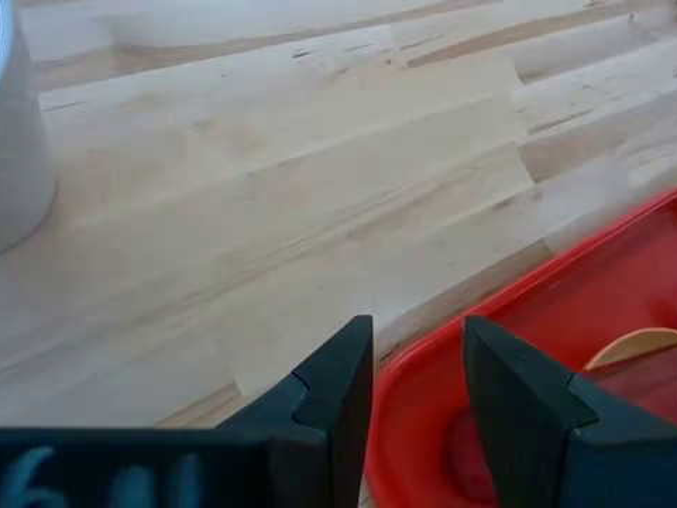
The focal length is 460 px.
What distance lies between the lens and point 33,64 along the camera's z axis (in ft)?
0.992

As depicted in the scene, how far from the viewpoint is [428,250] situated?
0.350 m

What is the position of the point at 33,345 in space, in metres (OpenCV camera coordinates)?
(-0.167, 0.050, 0.266)

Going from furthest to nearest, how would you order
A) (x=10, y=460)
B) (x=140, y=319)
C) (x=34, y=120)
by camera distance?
(x=140, y=319) > (x=34, y=120) > (x=10, y=460)

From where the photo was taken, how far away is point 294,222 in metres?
0.325

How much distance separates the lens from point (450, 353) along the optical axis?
33.2 cm

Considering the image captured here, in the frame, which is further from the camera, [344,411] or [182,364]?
[182,364]

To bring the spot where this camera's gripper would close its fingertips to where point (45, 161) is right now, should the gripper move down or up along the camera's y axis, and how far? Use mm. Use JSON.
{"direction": "up", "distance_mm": 68}

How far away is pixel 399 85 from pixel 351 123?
60 mm

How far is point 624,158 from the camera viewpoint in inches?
17.35

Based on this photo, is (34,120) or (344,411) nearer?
(344,411)

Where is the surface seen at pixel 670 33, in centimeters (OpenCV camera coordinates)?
(40.3, -26.9, 51.6)

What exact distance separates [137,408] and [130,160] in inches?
6.03

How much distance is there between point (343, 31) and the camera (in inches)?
14.78

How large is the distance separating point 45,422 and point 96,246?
10.0cm

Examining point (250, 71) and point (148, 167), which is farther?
point (250, 71)

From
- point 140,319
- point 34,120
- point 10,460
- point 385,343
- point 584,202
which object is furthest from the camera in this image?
point 584,202

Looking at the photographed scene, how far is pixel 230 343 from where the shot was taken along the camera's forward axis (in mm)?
295

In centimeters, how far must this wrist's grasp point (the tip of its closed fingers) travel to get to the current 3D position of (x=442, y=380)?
23.7

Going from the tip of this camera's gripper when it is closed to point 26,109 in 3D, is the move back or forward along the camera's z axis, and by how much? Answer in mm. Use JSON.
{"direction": "forward", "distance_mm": 90}

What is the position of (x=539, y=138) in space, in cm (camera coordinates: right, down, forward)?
(18.8, -10.8, 41.1)

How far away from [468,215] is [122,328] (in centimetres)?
26.2

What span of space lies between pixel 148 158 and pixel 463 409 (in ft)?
0.909

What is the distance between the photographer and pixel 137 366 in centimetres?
27.8

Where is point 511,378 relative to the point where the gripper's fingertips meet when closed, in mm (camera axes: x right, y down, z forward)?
(8, 1, -34)

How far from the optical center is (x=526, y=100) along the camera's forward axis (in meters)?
0.418

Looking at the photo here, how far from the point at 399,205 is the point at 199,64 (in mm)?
176
